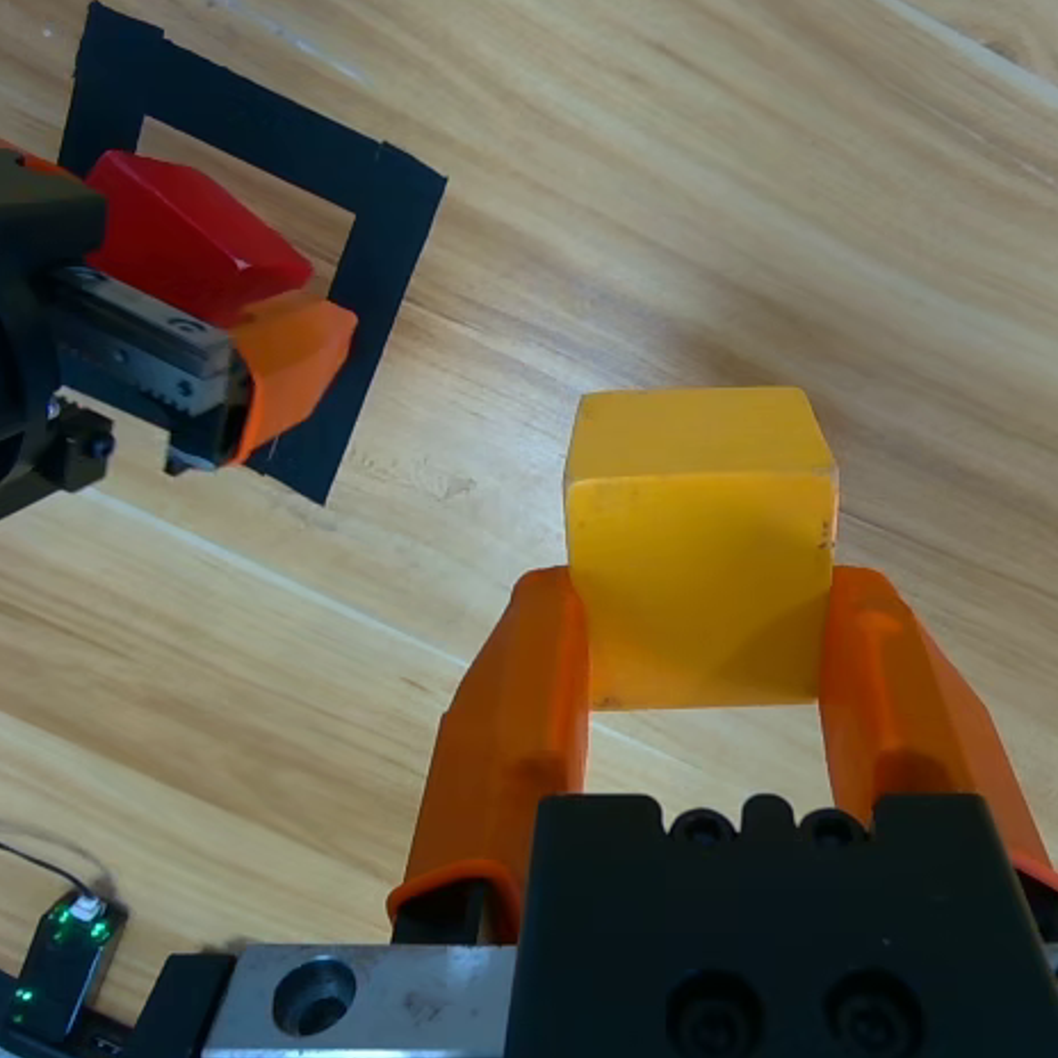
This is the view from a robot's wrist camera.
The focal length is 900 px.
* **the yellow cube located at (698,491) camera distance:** 5.0 inches
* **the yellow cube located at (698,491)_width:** 1.5 inches
